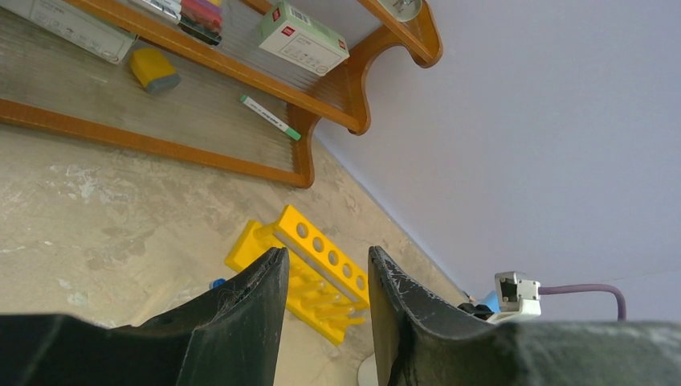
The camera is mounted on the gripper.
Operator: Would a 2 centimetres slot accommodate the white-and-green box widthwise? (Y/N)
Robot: N
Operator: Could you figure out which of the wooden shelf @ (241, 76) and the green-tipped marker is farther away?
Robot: the green-tipped marker
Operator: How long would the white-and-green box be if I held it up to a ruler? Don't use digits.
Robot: eleven centimetres
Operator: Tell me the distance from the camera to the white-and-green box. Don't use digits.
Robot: forty-two centimetres
